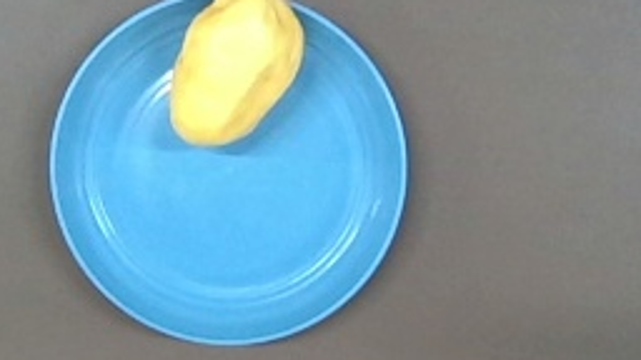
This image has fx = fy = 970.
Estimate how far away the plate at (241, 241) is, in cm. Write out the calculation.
Physical span ≈ 20.0 cm
Edges: (54, 143), (403, 196)
Span in pixels = √((403 − 54)² + (196 − 143)²) = 353 px
Distance from the camera = focal length × physical span ÷ span in pixels = 970 × 20.0 ÷ 353 = 55.0 cm
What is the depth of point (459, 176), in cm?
56.7
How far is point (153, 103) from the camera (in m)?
0.553
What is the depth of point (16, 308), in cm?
57.8
